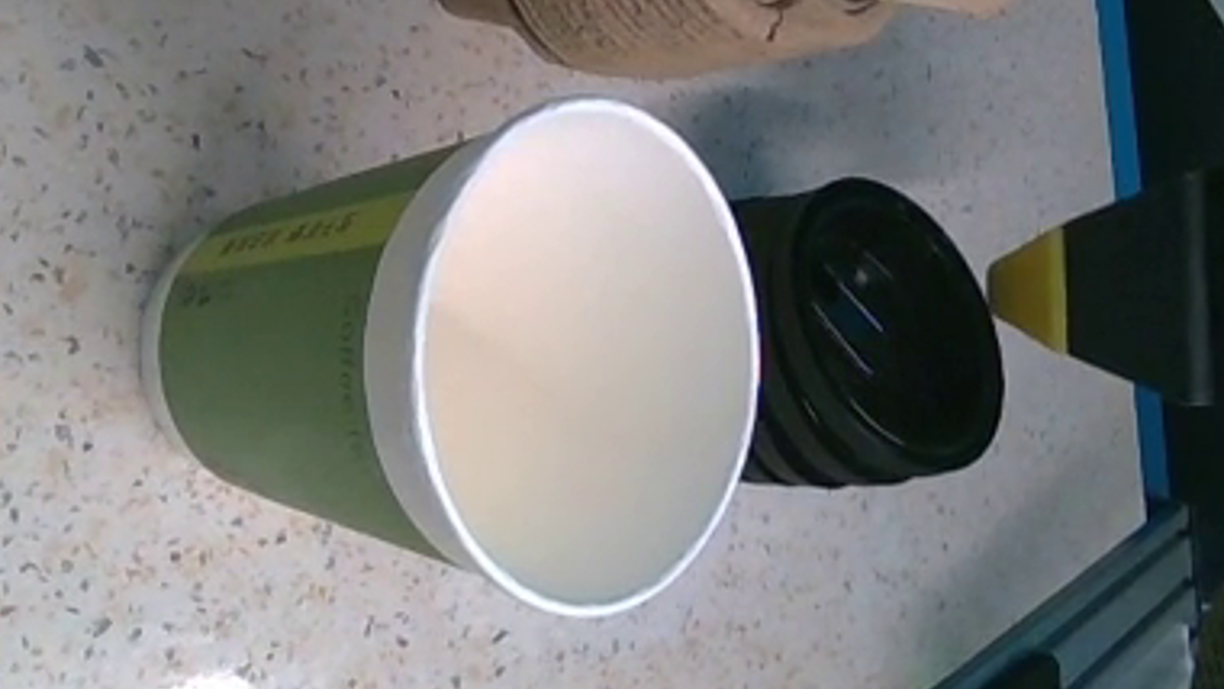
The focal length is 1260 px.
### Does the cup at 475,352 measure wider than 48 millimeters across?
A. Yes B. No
A. Yes

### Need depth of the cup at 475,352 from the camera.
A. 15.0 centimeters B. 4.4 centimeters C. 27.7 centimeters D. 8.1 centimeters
C. 27.7 centimeters

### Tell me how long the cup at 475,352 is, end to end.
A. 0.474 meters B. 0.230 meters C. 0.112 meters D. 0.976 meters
C. 0.112 meters

